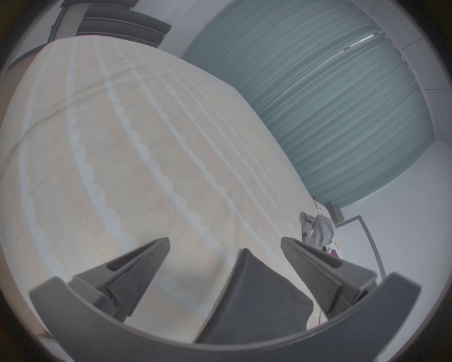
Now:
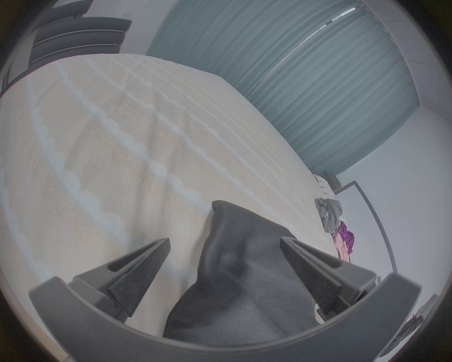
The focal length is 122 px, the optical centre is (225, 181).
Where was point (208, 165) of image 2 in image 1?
[145, 95]
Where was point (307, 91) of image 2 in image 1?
[319, 113]
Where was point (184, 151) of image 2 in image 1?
[133, 84]
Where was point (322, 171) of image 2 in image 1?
[326, 202]
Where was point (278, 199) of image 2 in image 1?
[217, 158]
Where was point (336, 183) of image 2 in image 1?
[340, 216]
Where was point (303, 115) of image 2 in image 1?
[311, 138]
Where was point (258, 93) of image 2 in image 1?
[270, 110]
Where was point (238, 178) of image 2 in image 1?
[167, 113]
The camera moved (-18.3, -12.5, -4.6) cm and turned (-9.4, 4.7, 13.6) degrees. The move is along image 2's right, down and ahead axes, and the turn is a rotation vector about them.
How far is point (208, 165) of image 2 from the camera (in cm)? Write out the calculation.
In image 1: (145, 95)
Lens distortion: too large to triangulate
Depth ~ 18.8 cm
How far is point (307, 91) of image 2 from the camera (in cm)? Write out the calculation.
In image 1: (319, 113)
Lens distortion: too large to triangulate
Depth ~ 100.4 cm
